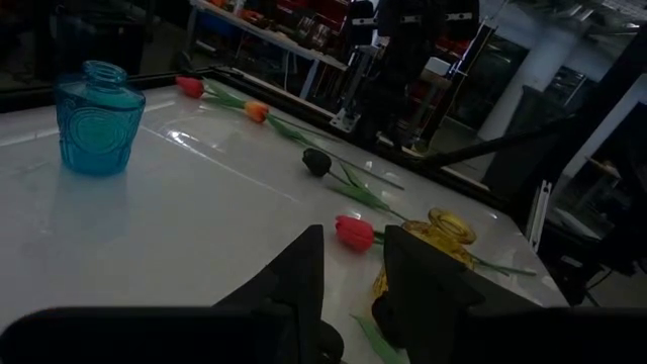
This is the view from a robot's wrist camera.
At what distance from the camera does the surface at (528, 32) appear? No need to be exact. 400 cm.
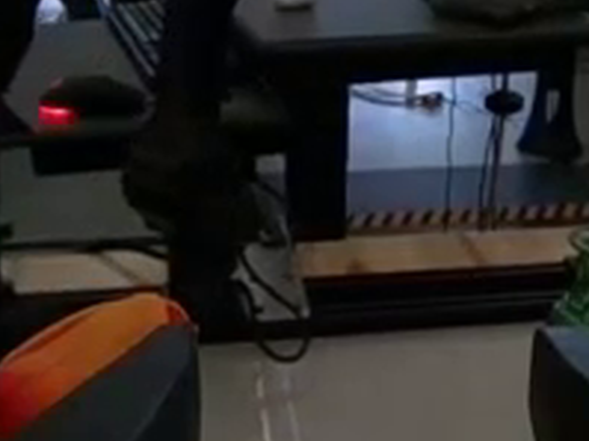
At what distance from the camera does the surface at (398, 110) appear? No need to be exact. 396 cm.
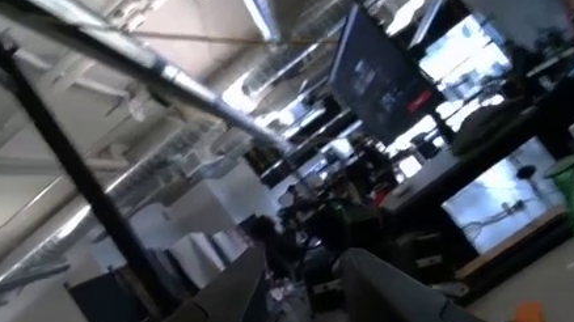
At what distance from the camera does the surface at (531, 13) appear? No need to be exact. 463 cm.
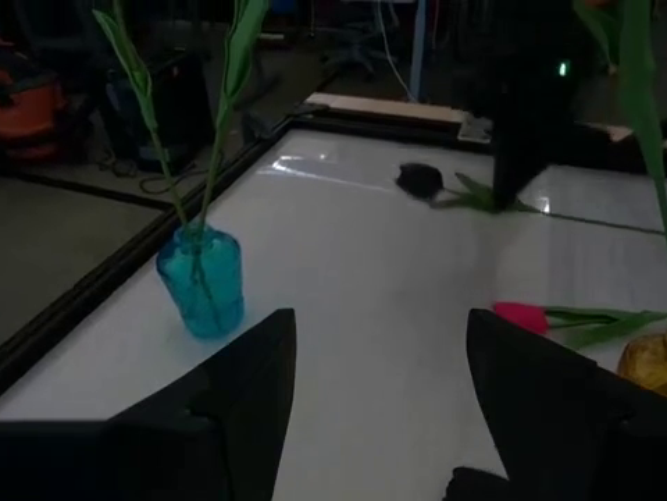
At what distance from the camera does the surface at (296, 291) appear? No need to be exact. 46 cm.
